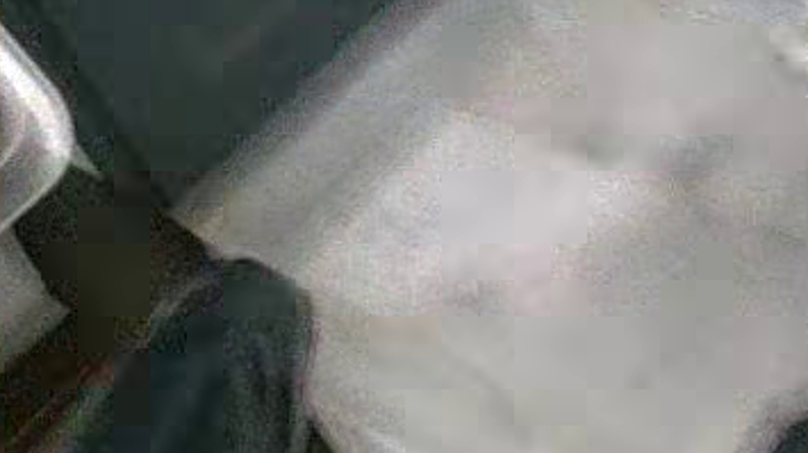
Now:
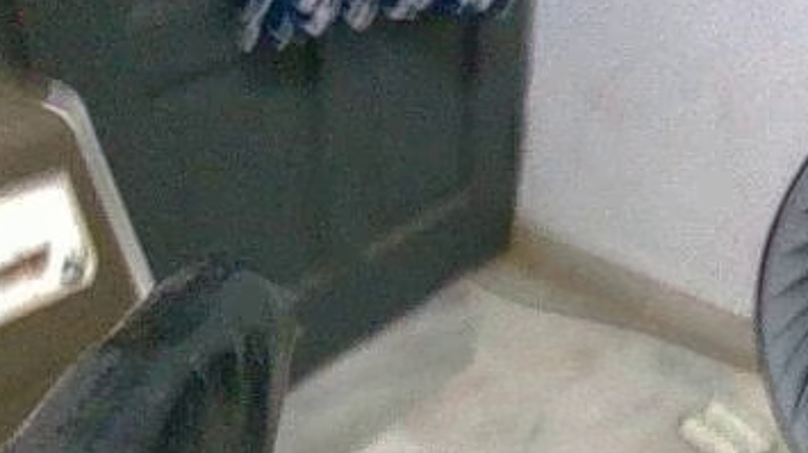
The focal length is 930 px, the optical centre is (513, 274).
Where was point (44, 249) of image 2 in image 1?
out of view
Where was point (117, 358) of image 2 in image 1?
on the gripper
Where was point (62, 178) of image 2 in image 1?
out of view
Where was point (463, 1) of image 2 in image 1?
out of view
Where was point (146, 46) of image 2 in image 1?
out of view
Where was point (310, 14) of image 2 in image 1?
out of view
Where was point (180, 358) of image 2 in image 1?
on the gripper
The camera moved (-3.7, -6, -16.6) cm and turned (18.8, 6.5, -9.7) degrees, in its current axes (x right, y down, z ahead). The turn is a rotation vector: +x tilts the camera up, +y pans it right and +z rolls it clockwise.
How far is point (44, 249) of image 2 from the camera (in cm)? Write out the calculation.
Match in image 1: out of view, so can't triangulate
Depth by eye ~ 44.6 cm
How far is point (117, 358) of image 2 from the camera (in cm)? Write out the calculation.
Match in image 1: it moves with the camera, so can't triangulate
Depth by eye ~ 7.3 cm
